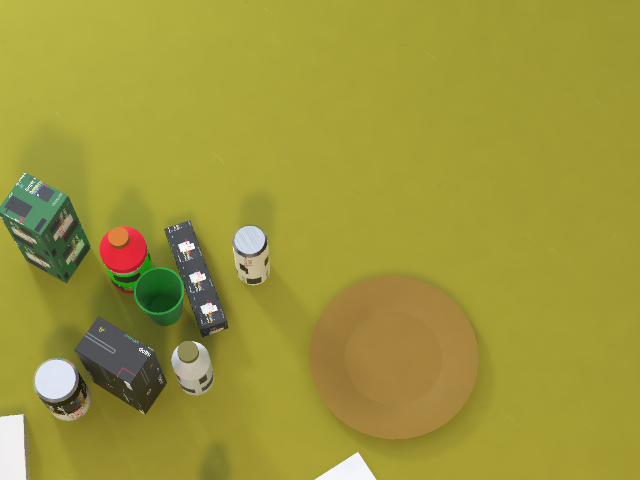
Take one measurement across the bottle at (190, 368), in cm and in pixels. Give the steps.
True size ≈ 5.3 cm
Endpoints: (175, 373), (210, 362)
Size in the image = sqrt((210 - 175)^2 + (373 - 362)^2) = 37 px
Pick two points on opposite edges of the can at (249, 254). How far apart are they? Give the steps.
True size ≈ 5.1 cm
Endpoints: (234, 256), (268, 253)
Size in the image = sqrt((268 - 234)^2 + (256 - 253)^2) = 34 px
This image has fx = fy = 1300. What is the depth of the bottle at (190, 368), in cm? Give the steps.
Depth = focal length * true size / size in the image = 1300 * 5.3 / 37 = 186.2 cm
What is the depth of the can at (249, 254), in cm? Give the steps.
Depth = focal length * true size / size in the image = 1300 * 5.1 / 34 = 195.0 cm
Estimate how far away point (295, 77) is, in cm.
218.2
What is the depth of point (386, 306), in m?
2.031
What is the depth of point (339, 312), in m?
2.020
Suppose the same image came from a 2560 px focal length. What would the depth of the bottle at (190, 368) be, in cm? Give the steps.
Depth = focal length * true size / size in the image = 2560 * 5.3 / 37 = 366.7 cm
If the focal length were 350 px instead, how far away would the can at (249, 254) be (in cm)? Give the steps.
Depth = focal length * true size / size in the image = 350 * 5.1 / 34 = 52.5 cm
